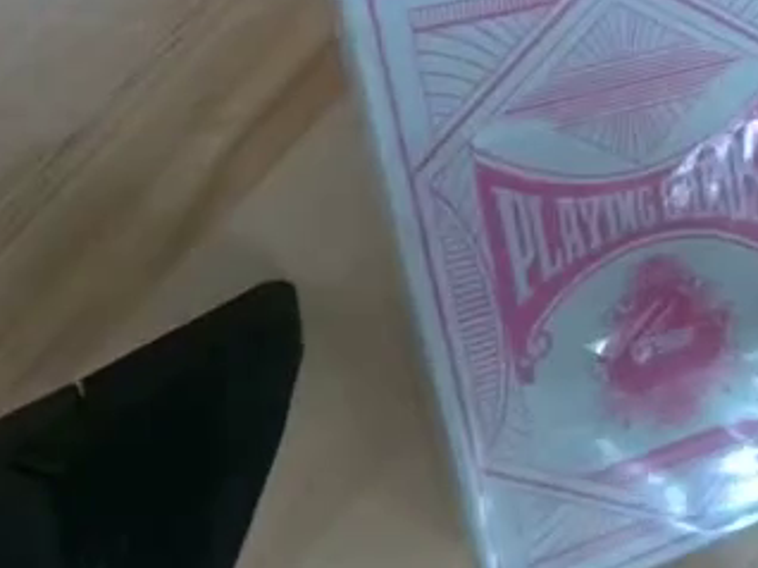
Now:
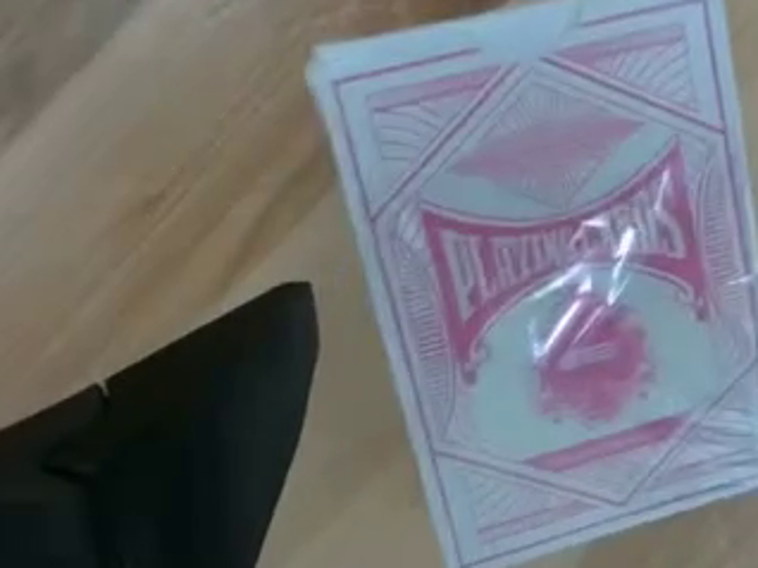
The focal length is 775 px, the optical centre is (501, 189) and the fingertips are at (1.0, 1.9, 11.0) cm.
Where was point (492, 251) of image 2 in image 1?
[557, 215]
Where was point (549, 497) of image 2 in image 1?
[612, 518]
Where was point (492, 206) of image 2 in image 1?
[559, 158]
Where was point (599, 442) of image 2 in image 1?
[671, 448]
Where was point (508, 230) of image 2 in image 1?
[577, 189]
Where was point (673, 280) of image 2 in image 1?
out of view
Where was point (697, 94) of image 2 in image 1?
out of view
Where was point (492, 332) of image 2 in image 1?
[554, 317]
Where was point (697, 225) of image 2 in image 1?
out of view
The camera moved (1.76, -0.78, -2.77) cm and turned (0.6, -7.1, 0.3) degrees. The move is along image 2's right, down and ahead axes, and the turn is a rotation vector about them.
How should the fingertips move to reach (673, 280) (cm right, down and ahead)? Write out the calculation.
Match in image 1: out of view, so can't triangulate
Estimated depth ≈ 12.8 cm
Right of the camera = (x - centre x) * depth / focal length = (673 - 501) * 12.8 / 775 = 2.8 cm
Down from the camera = (y - centre y) * depth / focal length = (280 - 189) * 12.8 / 775 = 1.5 cm
Offset = (right, down, depth) - fingertips = (2.8, 1.5, 12.8) - (1.0, 1.9, 11.0) = (1.8, -0.4, 1.8) cm
If I closed now, would that point be between the fingertips? no
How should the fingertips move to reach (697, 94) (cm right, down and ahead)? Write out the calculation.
Match in image 1: out of view, so can't triangulate
Estimated depth ≈ 12.4 cm
Right of the camera = (x - centre x) * depth / focal length = (697 - 501) * 12.4 / 775 = 3.1 cm
Down from the camera = (y - centre y) * depth / focal length = (94 - 189) * 12.4 / 775 = -1.5 cm
Offset = (right, down, depth) - fingertips = (3.1, -1.5, 12.4) - (1.0, 1.9, 11.0) = (2.1, -3.4, 1.4) cm
If I closed now, would that point be between the fingertips? no
